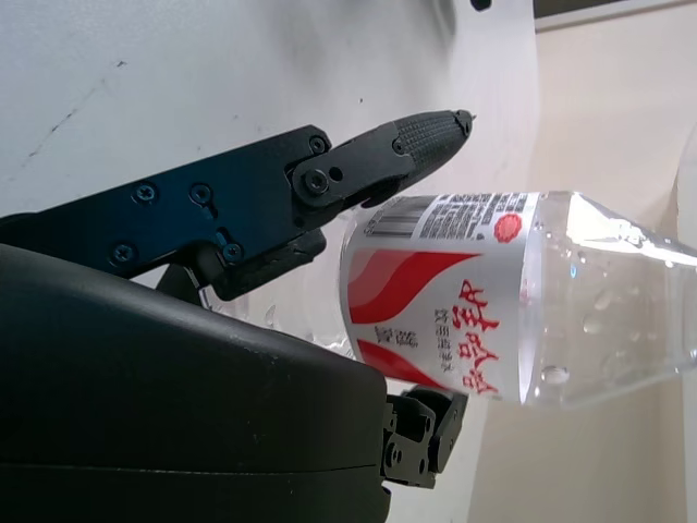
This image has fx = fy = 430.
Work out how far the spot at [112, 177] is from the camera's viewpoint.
It's 12 centimetres away.
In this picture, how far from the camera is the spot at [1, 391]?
Approximately 4 centimetres.
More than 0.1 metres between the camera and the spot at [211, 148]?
yes
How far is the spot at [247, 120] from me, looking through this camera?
The depth is 17 centimetres.
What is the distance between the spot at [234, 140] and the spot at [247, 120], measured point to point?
They're about 1 centimetre apart.
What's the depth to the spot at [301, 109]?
It's roughly 20 centimetres from the lens.
